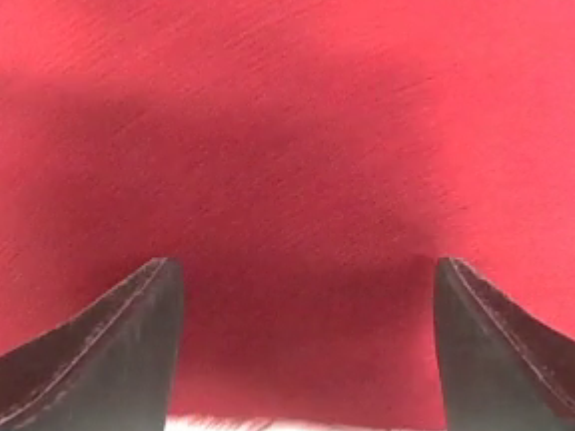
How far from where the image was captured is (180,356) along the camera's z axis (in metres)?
0.167

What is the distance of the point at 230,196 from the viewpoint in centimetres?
15.1

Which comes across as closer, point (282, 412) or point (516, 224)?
point (516, 224)

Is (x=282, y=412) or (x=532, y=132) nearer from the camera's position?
(x=532, y=132)

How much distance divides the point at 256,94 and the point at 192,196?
0.078ft

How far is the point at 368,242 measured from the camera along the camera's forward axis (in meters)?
0.155

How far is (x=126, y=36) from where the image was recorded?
0.452 feet

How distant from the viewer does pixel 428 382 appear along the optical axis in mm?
170

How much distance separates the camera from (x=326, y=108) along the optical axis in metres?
0.143

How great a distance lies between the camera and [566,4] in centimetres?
13.4

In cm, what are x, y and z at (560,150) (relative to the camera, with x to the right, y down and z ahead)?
(5.2, -1.2, 14.6)

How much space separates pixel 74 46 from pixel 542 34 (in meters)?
0.083

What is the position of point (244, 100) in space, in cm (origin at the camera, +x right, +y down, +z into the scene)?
(-0.8, -2.1, 14.3)

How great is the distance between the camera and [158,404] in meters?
0.134

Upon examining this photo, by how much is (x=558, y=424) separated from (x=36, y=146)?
0.351 feet

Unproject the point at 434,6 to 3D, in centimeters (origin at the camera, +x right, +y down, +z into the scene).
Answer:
(2.6, -3.6, 13.5)

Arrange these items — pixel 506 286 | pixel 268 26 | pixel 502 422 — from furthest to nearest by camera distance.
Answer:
pixel 506 286, pixel 268 26, pixel 502 422

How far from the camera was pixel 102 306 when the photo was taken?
0.118m

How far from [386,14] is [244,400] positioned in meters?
0.088

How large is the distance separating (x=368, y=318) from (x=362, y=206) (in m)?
0.026

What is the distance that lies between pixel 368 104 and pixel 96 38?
0.050 metres

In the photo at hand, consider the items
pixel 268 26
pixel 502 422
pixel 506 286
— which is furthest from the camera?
pixel 506 286

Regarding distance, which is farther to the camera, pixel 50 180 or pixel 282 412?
pixel 282 412
